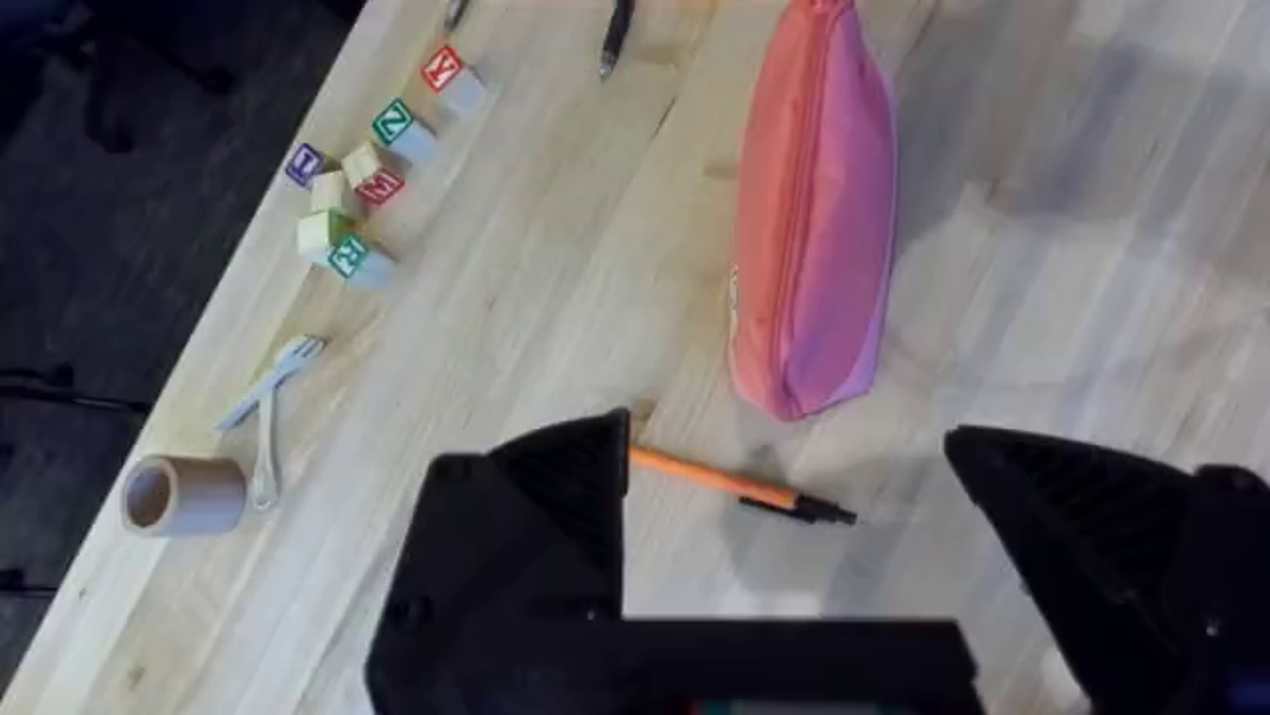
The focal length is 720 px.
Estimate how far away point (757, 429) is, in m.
0.428
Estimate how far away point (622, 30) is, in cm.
51.2
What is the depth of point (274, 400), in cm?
57.2
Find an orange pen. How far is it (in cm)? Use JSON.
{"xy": [774, 497], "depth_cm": 40.9}
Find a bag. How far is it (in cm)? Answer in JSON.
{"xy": [814, 237], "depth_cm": 35.2}
